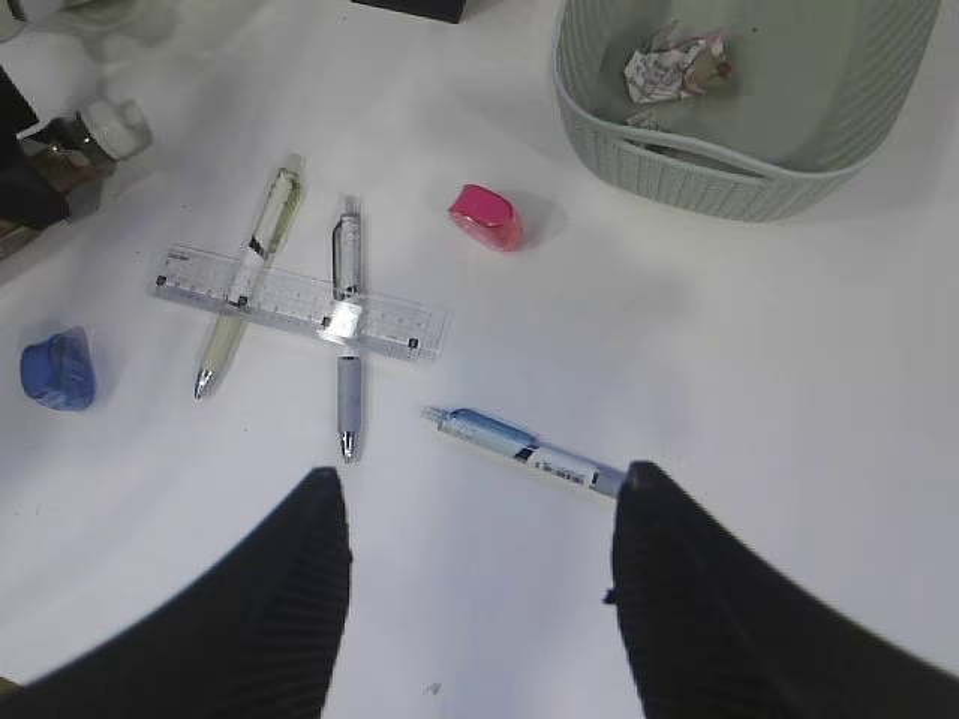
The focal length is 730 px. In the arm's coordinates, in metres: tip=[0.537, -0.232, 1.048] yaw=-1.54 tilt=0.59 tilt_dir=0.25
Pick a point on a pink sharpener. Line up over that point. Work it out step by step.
Pink sharpener: pixel (487, 216)
Where the gripper would land: (538, 453)
Offset right in the picture ~ -0.022 m
Offset up in the picture ~ 0.120 m
Picture right, in the arm's axes = (cos(yaw), sin(yaw)) = (cos(-1.54), sin(-1.54)) = (0.031, -1.000)
Picture up, in the arm's axes = (-sin(yaw), cos(yaw)) = (1.000, 0.031)
Move = offset right * picture right + offset up * picture up = -0.022 * (0.031, -1.000) + 0.120 * (1.000, 0.031) = (0.119, 0.026) m
Goal = tip + move = (0.537, -0.232) + (0.119, 0.026) = (0.656, -0.206) m
Length of the move = sqrt(0.119**2 + 0.026**2) = 0.122 m
Lined up before the move (within 0.02 m)? 0.122 >= 0.02, so no
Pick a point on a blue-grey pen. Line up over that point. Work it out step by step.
Blue-grey pen: pixel (468, 426)
Where the gripper would land: (538, 453)
Offset right in the picture ~ -0.036 m
Offset up in the picture ~ 0.014 m
Picture right, in the arm's axes = (cos(yaw), sin(yaw)) = (cos(-1.54), sin(-1.54)) = (0.031, -1.000)
Picture up, in the arm's axes = (-sin(yaw), cos(yaw)) = (1.000, 0.031)
Move = offset right * picture right + offset up * picture up = -0.036 * (0.031, -1.000) + 0.014 * (1.000, 0.031) = (0.013, 0.036) m
Goal = tip + move = (0.537, -0.232) + (0.013, 0.036) = (0.550, -0.196) m
Length of the move = sqrt(0.013**2 + 0.036**2) = 0.038 m
Lined up before the move (within 0.02 m)? 0.038 >= 0.02, so no
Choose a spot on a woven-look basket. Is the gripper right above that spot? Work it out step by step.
Woven-look basket: pixel (830, 60)
Where the gripper would land: (538, 453)
Offset right in the picture ~ 0.164 m
Offset up in the picture ~ 0.210 m
Picture right, in the arm's axes = (cos(yaw), sin(yaw)) = (cos(-1.54), sin(-1.54)) = (0.031, -1.000)
Picture up, in the arm's axes = (-sin(yaw), cos(yaw)) = (1.000, 0.031)
Move = offset right * picture right + offset up * picture up = 0.164 * (0.031, -1.000) + 0.210 * (1.000, 0.031) = (0.215, -0.157) m
Goal = tip + move = (0.537, -0.232) + (0.215, -0.157) = (0.752, -0.389) m
Length of the move = sqrt(0.215**2 + (-0.157)**2) = 0.266 m
Lined up (within 0.02 m)? 0.266 >= 0.02, so no
